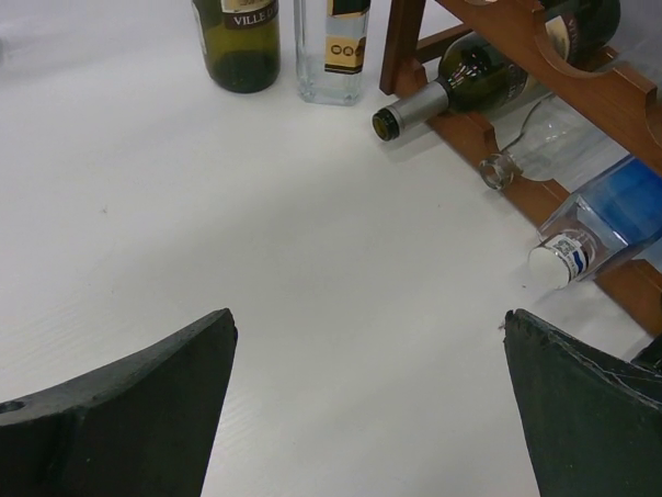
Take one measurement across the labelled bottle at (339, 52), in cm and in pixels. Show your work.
True size: about 6.1 cm
Opposite edges: (296, 52), (364, 52)
Apparent size = 364 - 296 = 68 px
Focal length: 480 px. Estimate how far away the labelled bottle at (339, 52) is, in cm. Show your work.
Depth = focal length * true size / apparent size = 480 * 6.1 / 68 = 43.1 cm
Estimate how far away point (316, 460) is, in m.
0.297
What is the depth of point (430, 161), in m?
0.442
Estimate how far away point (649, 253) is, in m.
0.354
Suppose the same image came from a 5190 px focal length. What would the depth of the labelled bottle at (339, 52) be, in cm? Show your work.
Depth = focal length * true size / apparent size = 5190 * 6.1 / 68 = 465.6 cm
